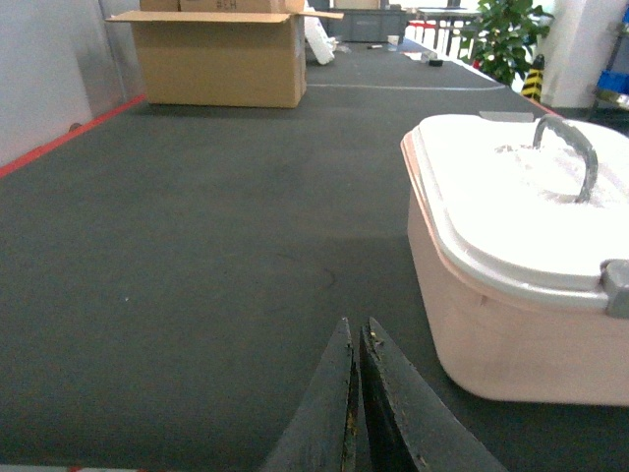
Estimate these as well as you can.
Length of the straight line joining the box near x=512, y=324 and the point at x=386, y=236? 31.4 centimeters
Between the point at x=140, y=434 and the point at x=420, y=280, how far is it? 31.1 centimeters
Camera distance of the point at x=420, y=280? 44.8 centimeters
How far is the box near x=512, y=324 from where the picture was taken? 26.1 centimeters
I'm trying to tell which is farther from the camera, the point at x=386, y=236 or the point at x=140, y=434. the point at x=386, y=236
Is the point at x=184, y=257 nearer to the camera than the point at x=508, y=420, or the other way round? the point at x=508, y=420
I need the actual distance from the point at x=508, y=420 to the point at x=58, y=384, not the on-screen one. 39.6 centimeters
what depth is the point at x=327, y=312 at 43.1 centimeters
